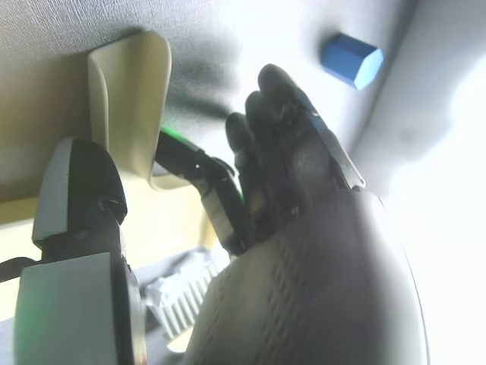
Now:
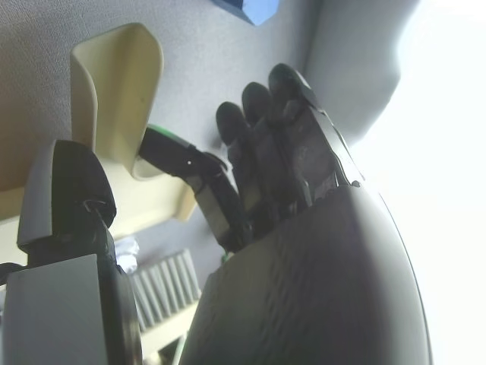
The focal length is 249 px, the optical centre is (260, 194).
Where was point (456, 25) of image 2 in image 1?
out of view
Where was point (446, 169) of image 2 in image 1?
out of view
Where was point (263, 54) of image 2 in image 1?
[347, 101]
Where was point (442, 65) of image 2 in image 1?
out of view
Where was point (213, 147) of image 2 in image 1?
hidden
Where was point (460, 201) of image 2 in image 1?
out of view
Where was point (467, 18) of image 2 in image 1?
out of view
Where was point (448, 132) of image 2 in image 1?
out of view
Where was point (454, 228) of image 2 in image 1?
out of view
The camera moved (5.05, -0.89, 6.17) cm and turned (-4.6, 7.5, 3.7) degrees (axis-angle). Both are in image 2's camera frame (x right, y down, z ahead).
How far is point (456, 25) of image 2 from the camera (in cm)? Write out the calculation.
Match in image 1: out of view, so can't triangulate
Depth by eye ~ 19.5 cm
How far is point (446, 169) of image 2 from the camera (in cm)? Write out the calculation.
Match in image 1: out of view, so can't triangulate
Depth by eye ~ 28.9 cm
